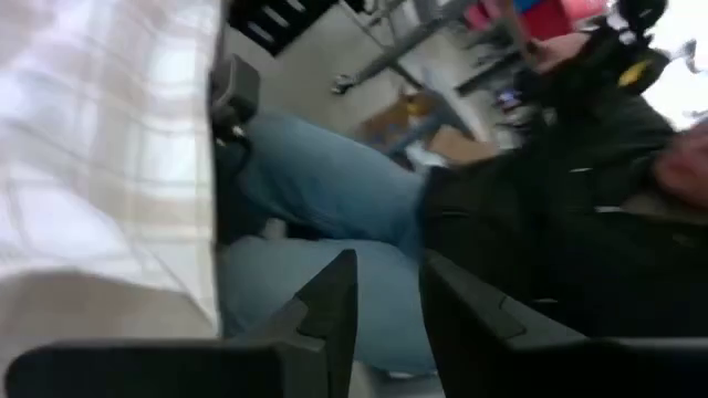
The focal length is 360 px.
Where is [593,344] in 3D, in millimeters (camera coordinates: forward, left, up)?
(39, -26, -15)

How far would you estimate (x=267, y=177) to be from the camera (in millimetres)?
602

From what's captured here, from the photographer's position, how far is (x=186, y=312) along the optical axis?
21.3 centimetres

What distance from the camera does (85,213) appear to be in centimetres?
19.4

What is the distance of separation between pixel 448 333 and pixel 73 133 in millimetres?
226

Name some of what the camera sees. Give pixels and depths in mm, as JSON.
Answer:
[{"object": "towel", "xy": [100, 166], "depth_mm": 209}]

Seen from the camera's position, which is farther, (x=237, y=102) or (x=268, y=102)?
(x=268, y=102)

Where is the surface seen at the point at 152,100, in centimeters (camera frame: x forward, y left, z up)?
(24.3, 14.0, 7.0)

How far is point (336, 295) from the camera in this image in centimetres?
7.4

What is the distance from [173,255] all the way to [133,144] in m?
0.077

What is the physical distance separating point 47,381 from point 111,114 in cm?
23.3

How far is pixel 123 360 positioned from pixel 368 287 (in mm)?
500

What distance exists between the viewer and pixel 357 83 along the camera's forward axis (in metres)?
2.130

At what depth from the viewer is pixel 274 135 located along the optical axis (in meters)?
0.607

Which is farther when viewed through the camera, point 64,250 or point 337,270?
point 64,250

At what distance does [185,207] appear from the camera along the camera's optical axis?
23.4 centimetres

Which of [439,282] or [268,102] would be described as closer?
[439,282]

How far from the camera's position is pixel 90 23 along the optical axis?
22.3cm
